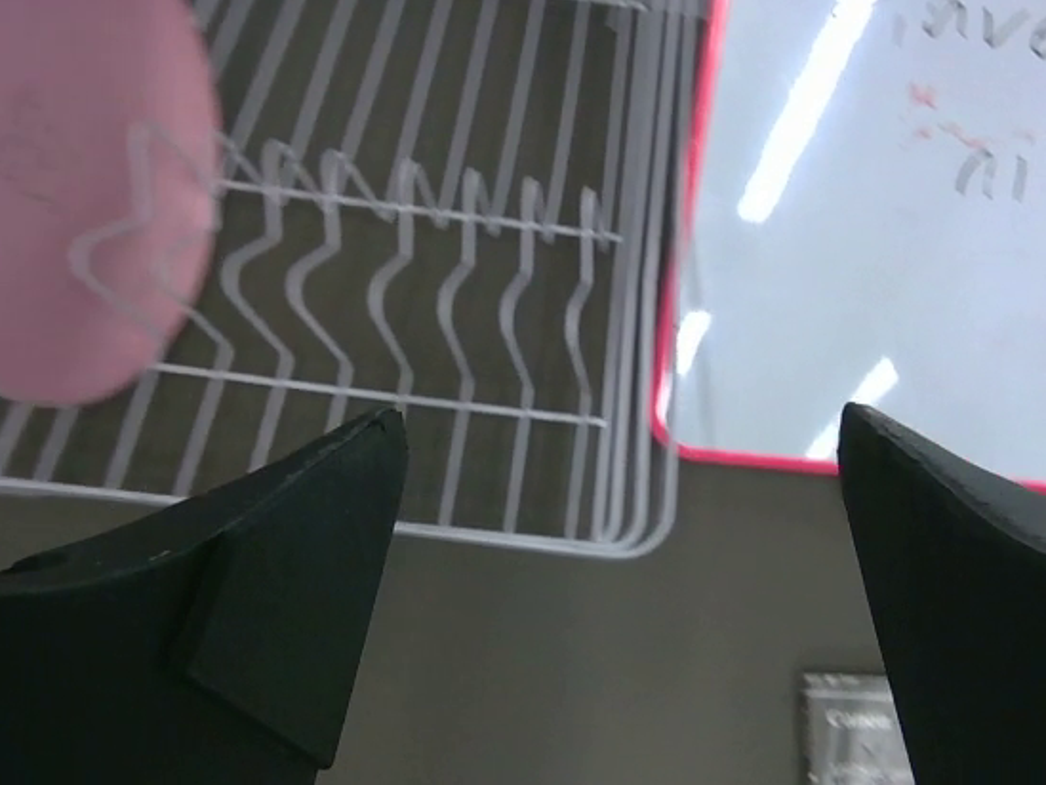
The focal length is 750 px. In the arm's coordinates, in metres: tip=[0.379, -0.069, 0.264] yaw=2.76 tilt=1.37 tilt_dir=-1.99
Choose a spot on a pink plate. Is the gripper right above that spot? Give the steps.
Pink plate: pixel (105, 103)
Going straight down, the gripper lands at: (539, 603)
Offset right in the picture: about -0.207 m
Offset up in the picture: about 0.185 m
Picture right, in the arm's axes = (cos(yaw), sin(yaw)) = (cos(2.76), sin(2.76)) = (-0.928, 0.372)
Picture up, in the arm's axes = (-sin(yaw), cos(yaw)) = (-0.372, -0.928)
Move = offset right * picture right + offset up * picture up = -0.207 * (-0.928, 0.372) + 0.185 * (-0.372, -0.928) = (0.123, -0.249) m
New position = tip + move = (0.379, -0.069) + (0.123, -0.249) = (0.502, -0.318) m
Distance to move = sqrt(0.123^2 + (-0.249)^2) = 0.278 m
Lined up (within 0.02 m)? 0.278 >= 0.02, so no
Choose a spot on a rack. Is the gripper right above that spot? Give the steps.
Rack: pixel (454, 271)
Going straight down, the gripper lands at: (539, 603)
Offset right in the picture: about -0.057 m
Offset up in the picture: about 0.174 m
Picture right, in the arm's axes = (cos(yaw), sin(yaw)) = (cos(2.76), sin(2.76)) = (-0.928, 0.372)
Picture up, in the arm's axes = (-sin(yaw), cos(yaw)) = (-0.372, -0.928)
Move = offset right * picture right + offset up * picture up = -0.057 * (-0.928, 0.372) + 0.174 * (-0.372, -0.928) = (-0.012, -0.183) m
New position = tip + move = (0.379, -0.069) + (-0.012, -0.183) = (0.367, -0.252) m
Distance to move = sqrt((-0.012)^2 + (-0.183)^2) = 0.183 m
Lined up (within 0.02 m)? 0.183 >= 0.02, so no
